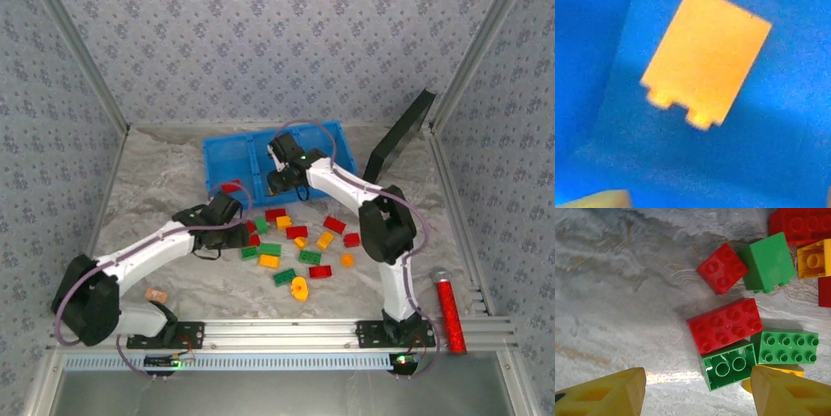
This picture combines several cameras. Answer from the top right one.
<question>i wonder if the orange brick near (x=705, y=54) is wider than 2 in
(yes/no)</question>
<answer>No</answer>
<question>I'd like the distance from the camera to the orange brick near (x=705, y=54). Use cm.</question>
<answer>14.9 cm</answer>
